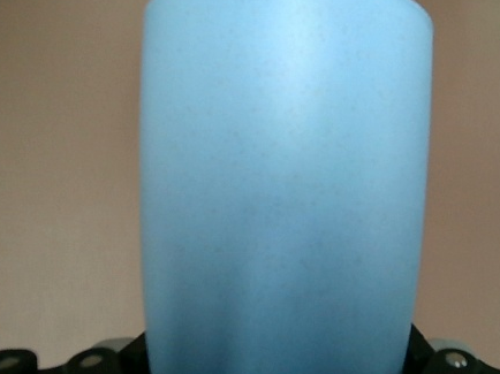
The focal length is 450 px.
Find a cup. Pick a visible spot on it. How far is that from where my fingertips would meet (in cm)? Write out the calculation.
Where the fingertips would meet: pixel (290, 305), depth ≈ 16.4 cm
Cup: pixel (286, 190), depth ≈ 8.2 cm
Ahead = object depth - fingertip depth = 8.2 - 16.4 = -8.2 cm
Right of the fingertips ≈ 0.4 cm
Down from the fingertips ≈ -5.2 cm
Distance = √(ahead² + right² + down²) = √((-8.2)² + 0.4² + (-5.2)²) = 9.7 cm
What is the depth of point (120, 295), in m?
0.409
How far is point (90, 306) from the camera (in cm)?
39.8
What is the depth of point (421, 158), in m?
0.099
